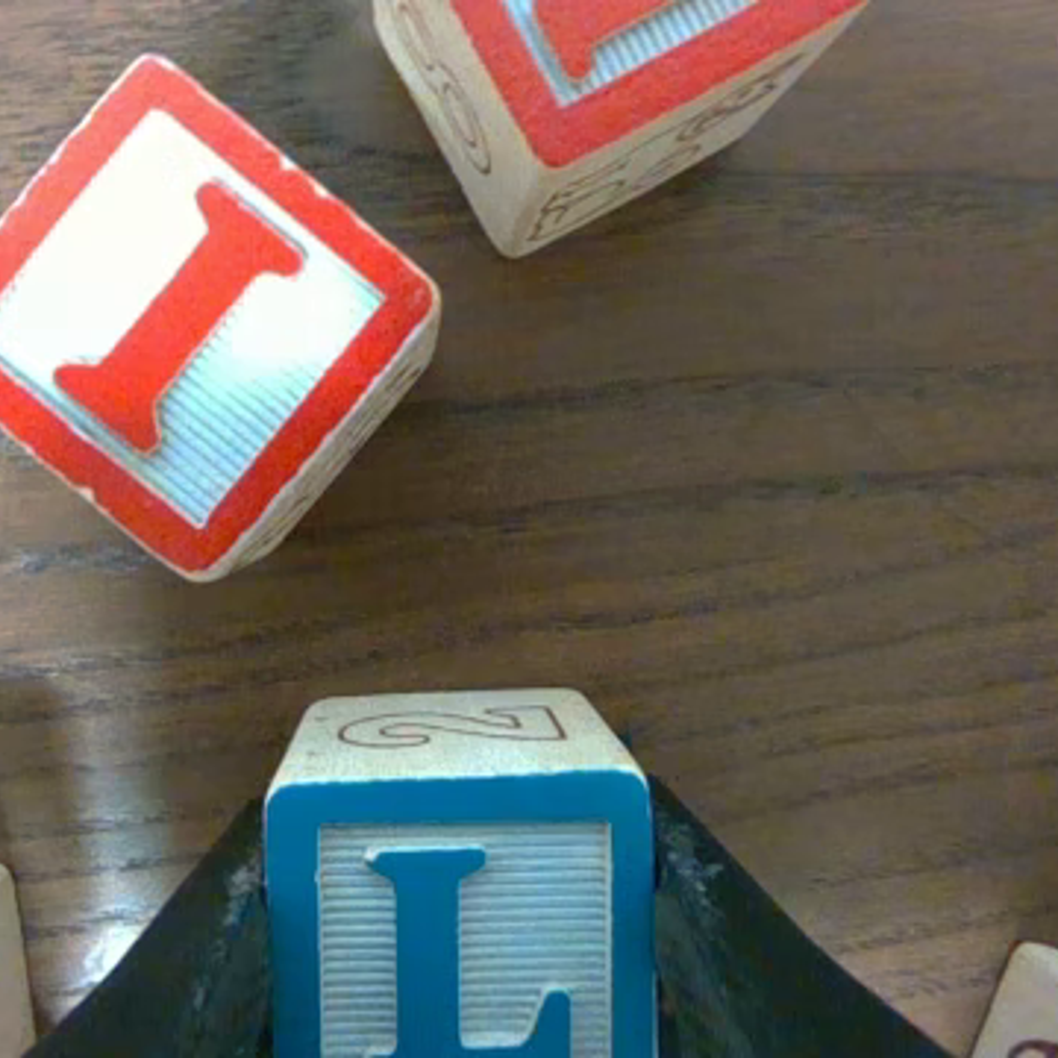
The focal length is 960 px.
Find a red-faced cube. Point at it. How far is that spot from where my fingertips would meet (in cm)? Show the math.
Where the fingertips would meet: at (431, 874), depth ≈ 9.5 cm
Red-faced cube: at (180, 324), depth ≈ 7.2 cm
Forward = object depth - fingertip depth = 7.2 - 9.5 = -2.3 cm
Right of the fingertips ≈ -1.9 cm
Down from the fingertips ≈ -5.0 cm
Distance = sqrt(forward^2 + right^2 + down^2) = sqrt((-2.3)^2 + (-1.9)^2 + (-5.0)^2) = 5.8 cm
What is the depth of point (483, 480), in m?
0.104
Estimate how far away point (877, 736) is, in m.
0.106
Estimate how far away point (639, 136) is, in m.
0.075
